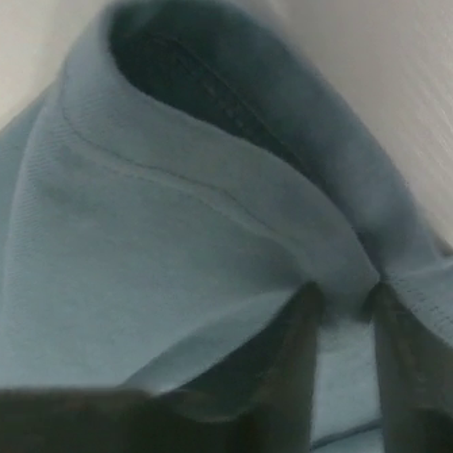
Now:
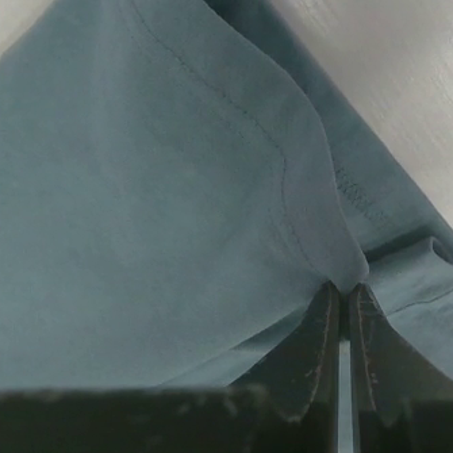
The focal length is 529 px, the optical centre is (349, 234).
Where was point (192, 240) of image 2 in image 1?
hidden
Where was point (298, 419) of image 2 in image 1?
on the gripper
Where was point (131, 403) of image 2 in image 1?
on the gripper
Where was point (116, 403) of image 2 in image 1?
on the gripper
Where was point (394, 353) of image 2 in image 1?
on the gripper
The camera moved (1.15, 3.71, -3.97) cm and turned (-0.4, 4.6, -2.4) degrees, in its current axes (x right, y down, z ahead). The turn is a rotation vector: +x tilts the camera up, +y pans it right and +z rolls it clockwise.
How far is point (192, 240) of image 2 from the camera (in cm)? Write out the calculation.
Match in image 1: hidden, so can't triangulate
Depth ≈ 20.2 cm
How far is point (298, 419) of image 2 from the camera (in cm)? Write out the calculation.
Match in image 1: it moves with the camera, so can't triangulate
Depth ≈ 4.2 cm
